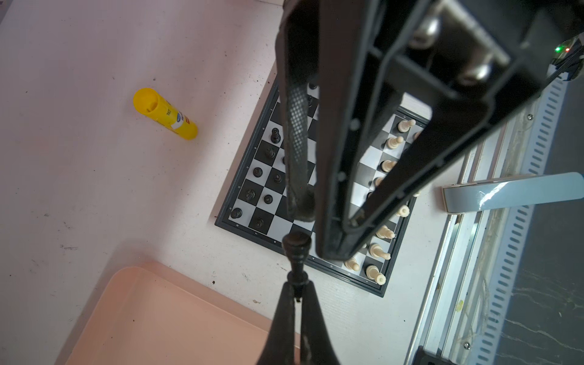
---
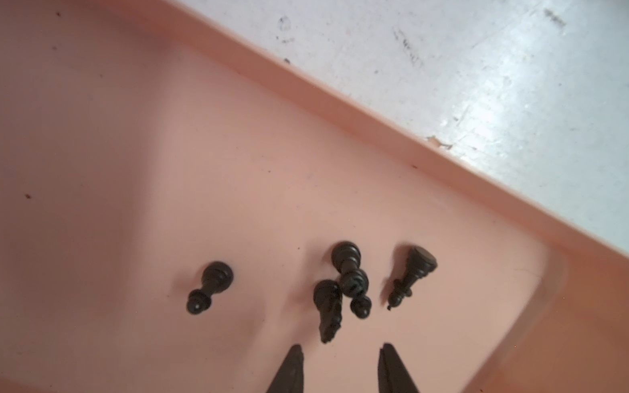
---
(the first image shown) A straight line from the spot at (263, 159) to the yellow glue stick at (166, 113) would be 12.1 cm long.
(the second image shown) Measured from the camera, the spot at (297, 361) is 8.4 cm away.
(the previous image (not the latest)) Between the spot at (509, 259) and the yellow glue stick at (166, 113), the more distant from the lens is the spot at (509, 259).
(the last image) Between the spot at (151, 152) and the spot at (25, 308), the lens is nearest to the spot at (151, 152).
